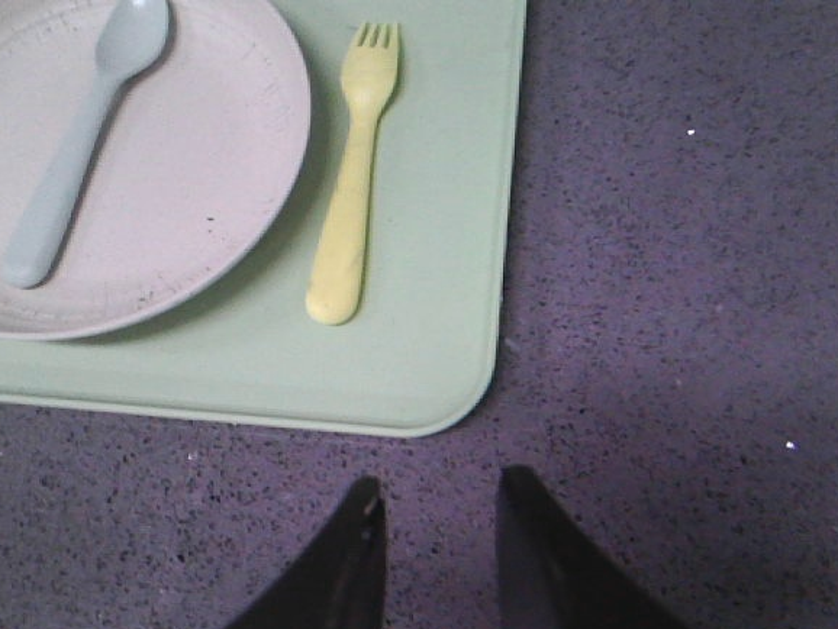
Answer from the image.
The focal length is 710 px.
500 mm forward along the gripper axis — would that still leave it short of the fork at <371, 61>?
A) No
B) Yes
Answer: A
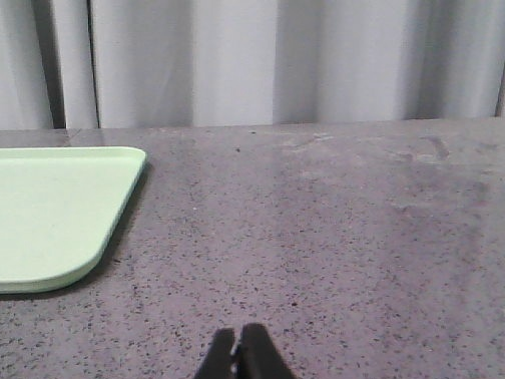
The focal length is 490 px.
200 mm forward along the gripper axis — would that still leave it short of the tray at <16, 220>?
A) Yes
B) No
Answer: A
